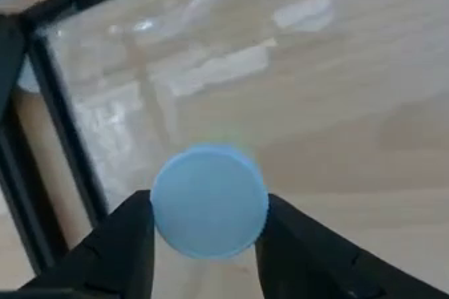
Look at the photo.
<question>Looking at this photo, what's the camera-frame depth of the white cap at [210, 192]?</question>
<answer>3.7 in or so.</answer>
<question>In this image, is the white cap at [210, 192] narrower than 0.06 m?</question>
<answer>Yep</answer>
